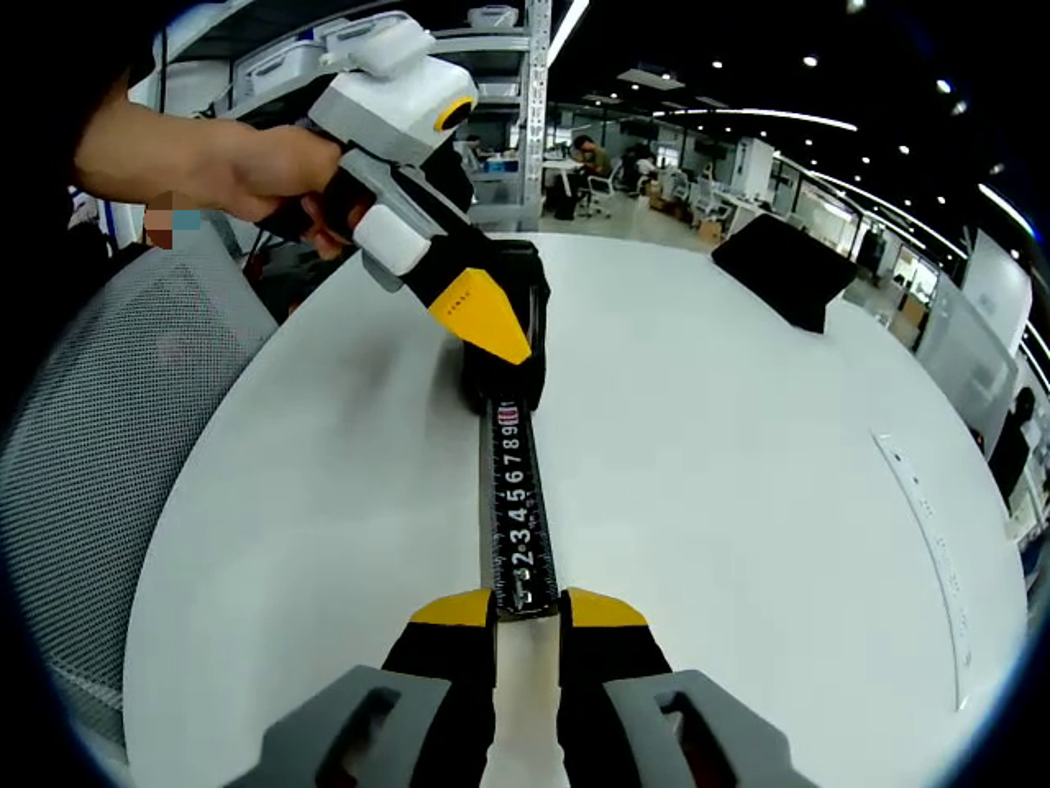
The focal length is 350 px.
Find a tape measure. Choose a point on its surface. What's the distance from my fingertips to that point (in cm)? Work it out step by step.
Where the fingertips would meet: pixel (539, 576), depth ≈ 12.5 cm
Tape measure: pixel (522, 558), depth ≈ 11.9 cm
Forward = object depth − fingertip depth = 11.9 − 12.5 = -0.6 cm
Right of the fingertips ≈ -0.6 cm
Down from the fingertips ≈ -1.1 cm
Straight-line distance = √(forward² + right² + down²) = √((-0.6)² + (-0.6)² + (-1.1)²) = 1.4 cm
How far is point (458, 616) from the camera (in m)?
0.08
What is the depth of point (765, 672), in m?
0.10
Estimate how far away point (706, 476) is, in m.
0.17
